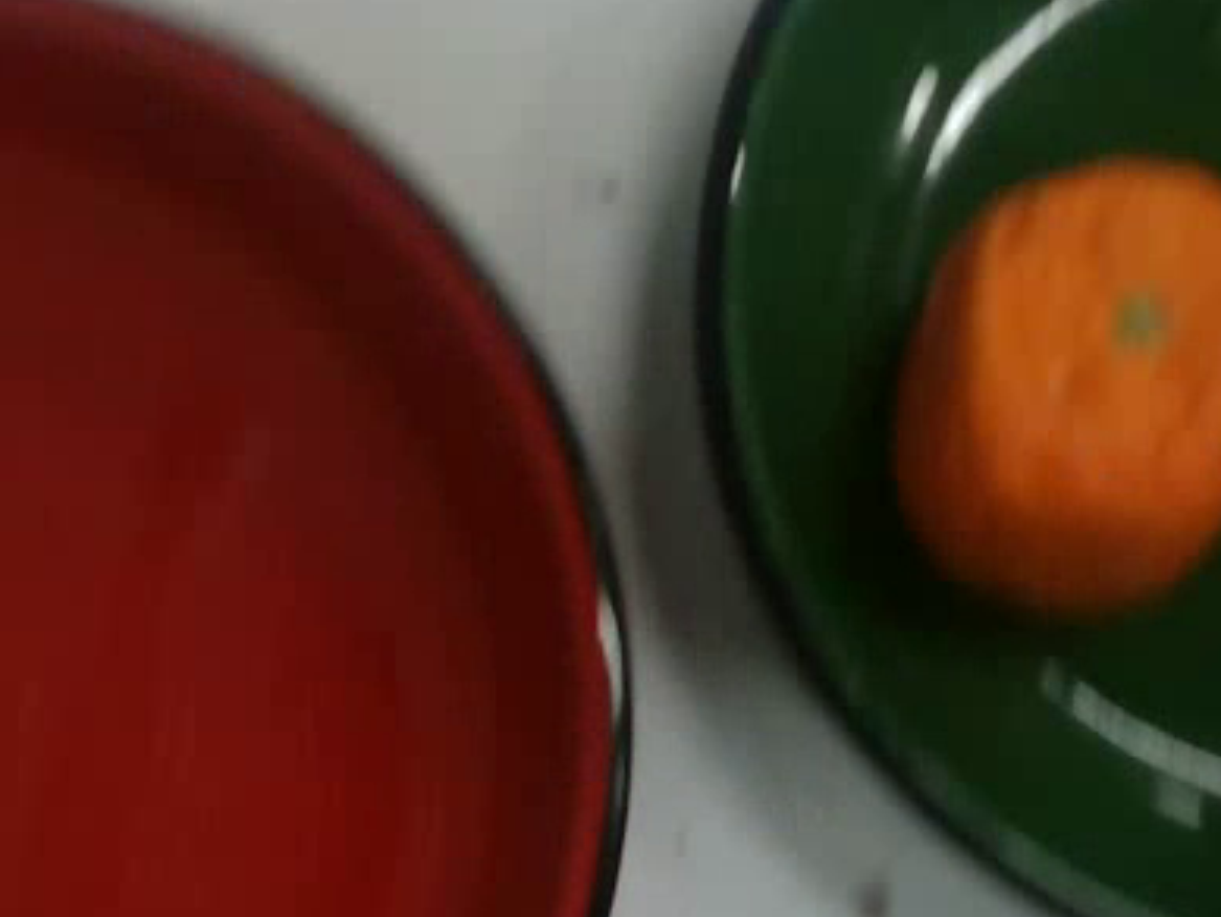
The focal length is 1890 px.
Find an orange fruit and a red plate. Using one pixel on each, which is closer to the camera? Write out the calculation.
Orange fruit: pixel (1081, 381), depth ≈ 27.6 cm
Red plate: pixel (98, 767), depth ≈ 31.6 cm
Compare the depths: 27.6 < 31.6
Answer: orange fruit
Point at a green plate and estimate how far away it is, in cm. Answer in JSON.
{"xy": [858, 604], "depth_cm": 30.6}
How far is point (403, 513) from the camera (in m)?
0.312
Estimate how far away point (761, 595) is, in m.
0.321
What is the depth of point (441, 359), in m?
0.297
